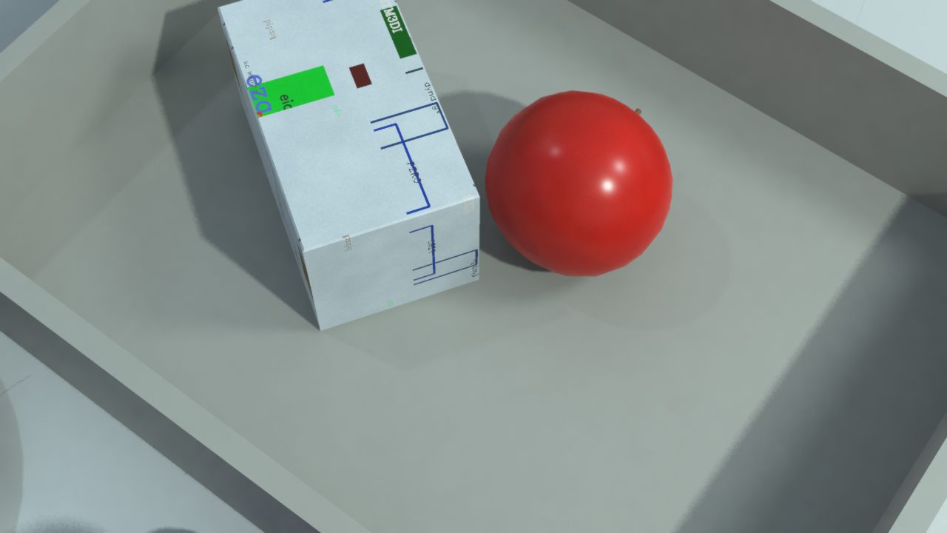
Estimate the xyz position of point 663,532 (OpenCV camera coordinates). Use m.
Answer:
(0.075, 0.105, 0.537)

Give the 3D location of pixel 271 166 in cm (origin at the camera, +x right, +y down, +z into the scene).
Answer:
(-8.2, -4.0, 54.9)

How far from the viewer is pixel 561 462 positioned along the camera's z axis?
0.551 metres

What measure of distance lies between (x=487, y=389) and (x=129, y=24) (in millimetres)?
227

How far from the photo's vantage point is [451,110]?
0.631 m

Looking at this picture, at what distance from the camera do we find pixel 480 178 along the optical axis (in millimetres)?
614

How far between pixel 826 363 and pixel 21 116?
35.5cm

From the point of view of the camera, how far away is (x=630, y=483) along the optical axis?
547 millimetres

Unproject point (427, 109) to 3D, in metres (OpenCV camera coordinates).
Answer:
(-0.018, -0.063, 0.546)

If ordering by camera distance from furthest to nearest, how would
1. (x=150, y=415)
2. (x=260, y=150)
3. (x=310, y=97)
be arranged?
(x=260, y=150)
(x=310, y=97)
(x=150, y=415)

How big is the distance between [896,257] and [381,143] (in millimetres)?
234

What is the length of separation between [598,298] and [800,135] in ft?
0.419

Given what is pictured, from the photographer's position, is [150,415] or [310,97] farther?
[310,97]

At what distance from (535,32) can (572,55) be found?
0.022 m

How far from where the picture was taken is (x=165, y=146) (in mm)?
622

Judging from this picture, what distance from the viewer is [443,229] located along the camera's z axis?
539mm

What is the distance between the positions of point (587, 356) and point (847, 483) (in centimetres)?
11.7

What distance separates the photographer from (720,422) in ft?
1.835

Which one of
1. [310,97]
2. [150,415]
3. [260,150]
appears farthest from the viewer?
[260,150]

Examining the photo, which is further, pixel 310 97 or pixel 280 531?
pixel 310 97

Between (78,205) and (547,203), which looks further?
(78,205)

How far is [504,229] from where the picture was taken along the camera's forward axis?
561mm

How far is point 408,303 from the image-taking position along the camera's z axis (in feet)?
1.918
